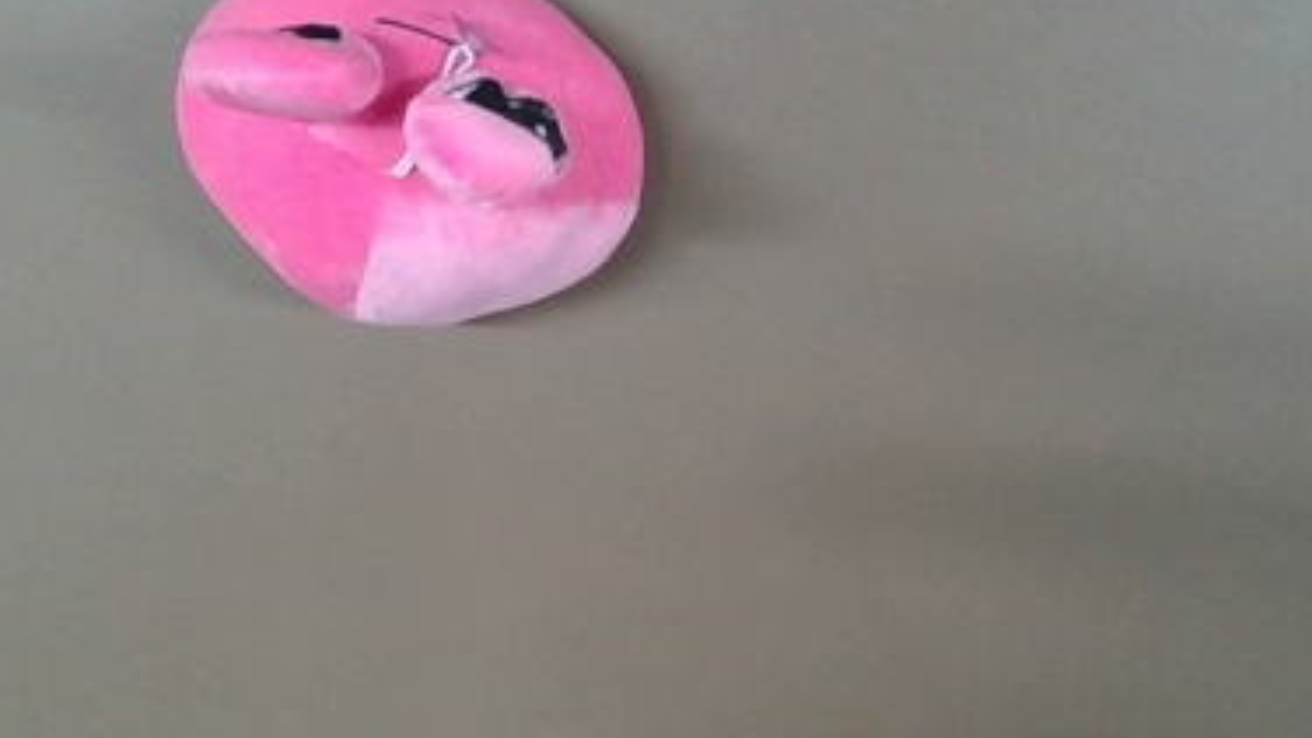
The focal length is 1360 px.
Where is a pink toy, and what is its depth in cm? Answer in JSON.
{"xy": [400, 124], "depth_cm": 47.2}
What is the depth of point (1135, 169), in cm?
59.9
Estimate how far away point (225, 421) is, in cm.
64.9
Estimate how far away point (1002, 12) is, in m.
0.59
